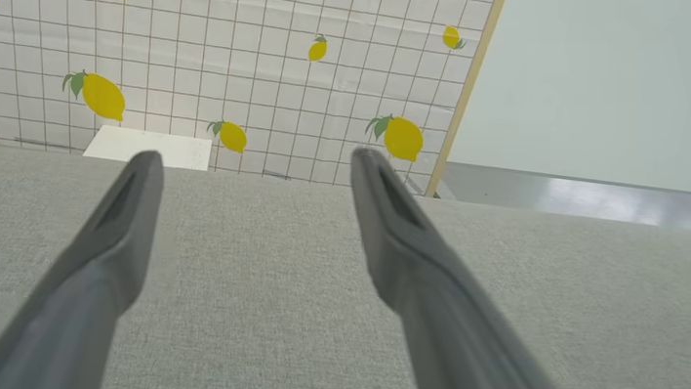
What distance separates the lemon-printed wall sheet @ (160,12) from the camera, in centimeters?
74.9 centimeters
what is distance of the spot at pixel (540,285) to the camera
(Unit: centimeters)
38.0 centimeters
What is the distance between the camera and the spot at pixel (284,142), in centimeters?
93.4 centimeters
